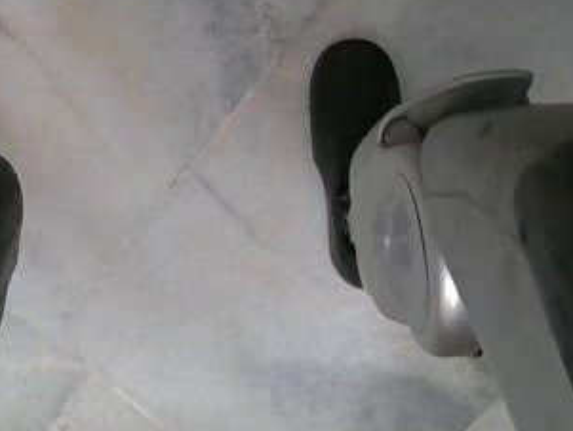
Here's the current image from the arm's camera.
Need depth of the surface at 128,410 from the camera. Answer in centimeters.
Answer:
64.8 cm.
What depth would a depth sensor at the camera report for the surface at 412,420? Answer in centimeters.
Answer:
65.4 cm.
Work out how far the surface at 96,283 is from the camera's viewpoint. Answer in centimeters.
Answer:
62.1 cm.
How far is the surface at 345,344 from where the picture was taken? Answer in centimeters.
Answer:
63.7 cm.
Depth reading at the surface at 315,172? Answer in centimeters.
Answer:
60.2 cm.
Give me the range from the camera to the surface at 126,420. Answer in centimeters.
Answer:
65.1 cm.
